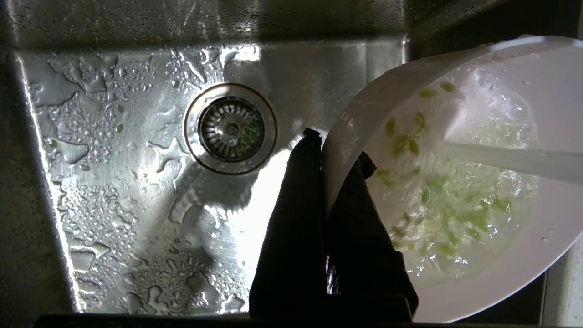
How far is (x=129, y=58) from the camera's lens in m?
0.37

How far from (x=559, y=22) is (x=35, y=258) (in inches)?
22.63

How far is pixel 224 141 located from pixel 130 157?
4.98 inches

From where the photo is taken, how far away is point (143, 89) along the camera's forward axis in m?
0.38

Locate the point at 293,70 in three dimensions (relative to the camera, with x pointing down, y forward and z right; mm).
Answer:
(-126, 388, 1)

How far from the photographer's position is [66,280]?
415mm

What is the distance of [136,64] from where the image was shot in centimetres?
36.9

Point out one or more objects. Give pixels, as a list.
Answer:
- small pale pink bowl (546, 254)

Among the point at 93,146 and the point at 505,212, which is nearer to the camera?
the point at 505,212

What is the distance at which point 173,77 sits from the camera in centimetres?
37.6

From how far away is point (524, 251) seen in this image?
0.17 metres

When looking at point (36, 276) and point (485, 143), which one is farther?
point (36, 276)

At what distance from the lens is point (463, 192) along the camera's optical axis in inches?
6.55

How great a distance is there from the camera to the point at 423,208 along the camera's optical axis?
16.7 cm

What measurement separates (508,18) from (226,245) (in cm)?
40.9

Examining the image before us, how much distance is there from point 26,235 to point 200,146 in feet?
0.78

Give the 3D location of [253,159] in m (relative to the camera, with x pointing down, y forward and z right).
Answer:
(-0.011, 0.410, -0.055)

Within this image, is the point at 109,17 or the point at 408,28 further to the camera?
the point at 408,28
